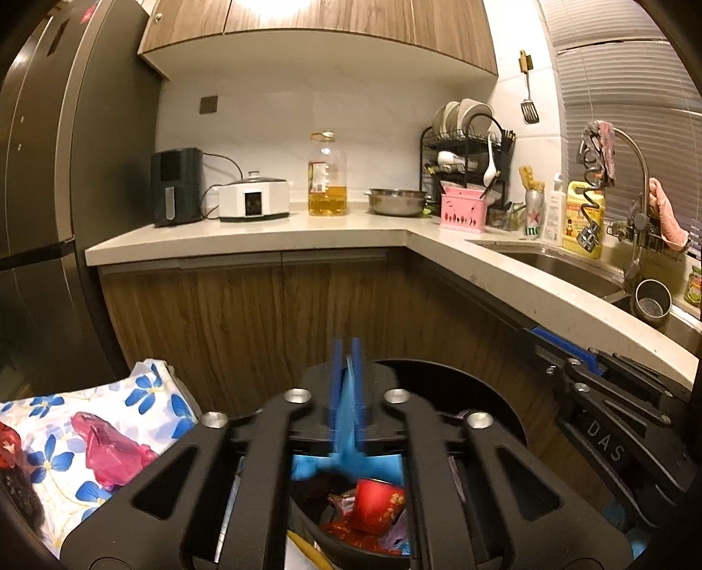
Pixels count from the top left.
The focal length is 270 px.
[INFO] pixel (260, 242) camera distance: 640 mm
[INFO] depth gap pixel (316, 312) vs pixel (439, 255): 206 mm
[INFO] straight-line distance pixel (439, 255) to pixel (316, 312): 379 mm
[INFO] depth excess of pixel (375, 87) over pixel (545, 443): 792 mm
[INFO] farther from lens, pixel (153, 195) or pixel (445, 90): pixel (445, 90)
